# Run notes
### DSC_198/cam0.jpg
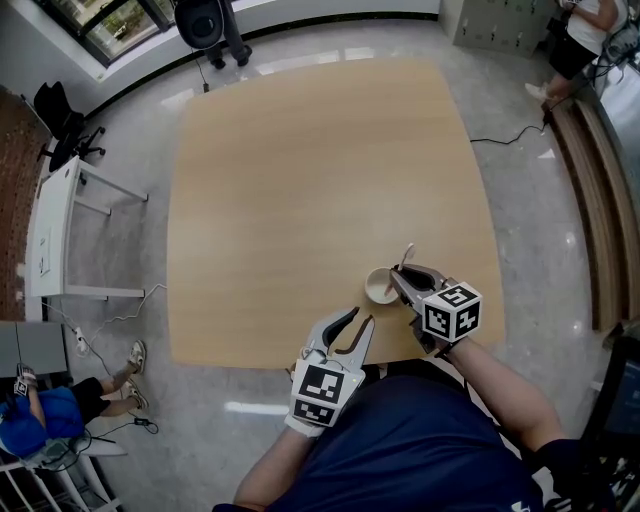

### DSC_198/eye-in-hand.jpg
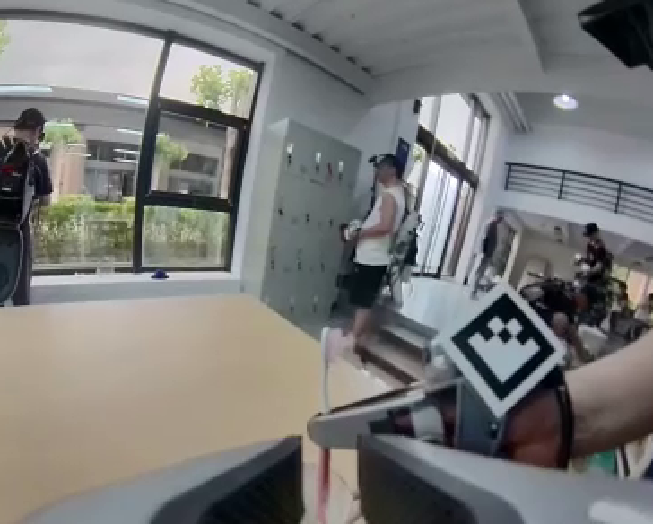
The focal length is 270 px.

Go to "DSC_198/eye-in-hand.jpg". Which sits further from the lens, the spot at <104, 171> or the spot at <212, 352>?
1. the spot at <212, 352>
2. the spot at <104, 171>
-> 2
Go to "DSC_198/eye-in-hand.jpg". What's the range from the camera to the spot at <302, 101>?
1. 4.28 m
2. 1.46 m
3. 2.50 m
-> 3
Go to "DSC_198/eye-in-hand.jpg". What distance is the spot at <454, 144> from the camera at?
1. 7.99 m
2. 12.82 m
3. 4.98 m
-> 3
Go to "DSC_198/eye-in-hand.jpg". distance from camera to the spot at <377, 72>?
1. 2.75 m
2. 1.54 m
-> 1
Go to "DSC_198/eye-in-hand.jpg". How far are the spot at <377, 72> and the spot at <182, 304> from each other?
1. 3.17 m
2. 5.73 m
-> 1
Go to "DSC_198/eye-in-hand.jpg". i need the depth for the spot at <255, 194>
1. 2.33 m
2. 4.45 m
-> 1
